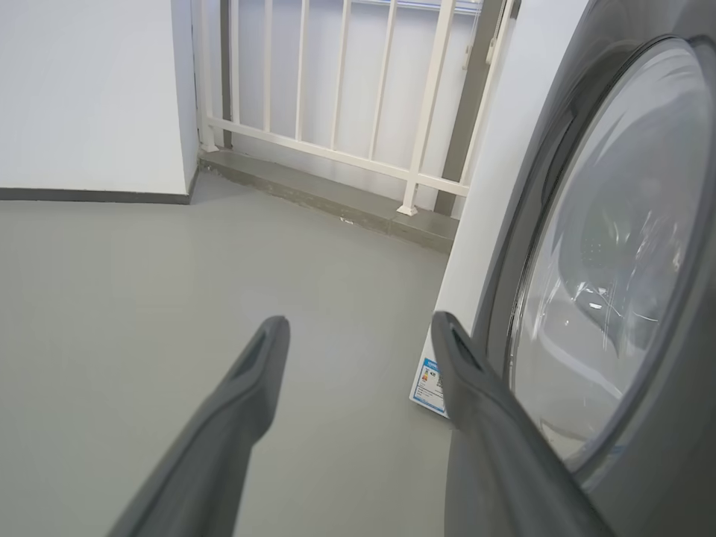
| more remote of the spot at pixel (x=462, y=264) and the white railing at (x=341, y=155) | the white railing at (x=341, y=155) |
| depth reading for the spot at pixel (x=33, y=241) | 103.1 cm |
| closer: the spot at pixel (x=317, y=418) or the spot at pixel (x=335, y=86) | the spot at pixel (x=317, y=418) |
